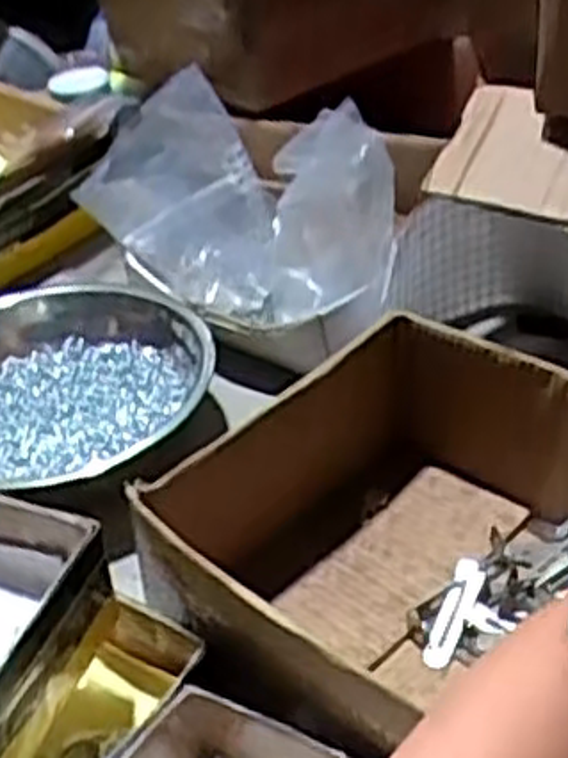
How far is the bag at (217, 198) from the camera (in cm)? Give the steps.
Edge pixels: (71, 196), (392, 194)
Physical size ≈ 28.2 cm
Size in pixels = √((392 − 71)² + (196 − 194)²) = 321 px
Focal length ≈ 1120 px
Distance from the camera = focal length × physical size / size in pixels = 1120 × 28.2 / 321 = 98.4 cm
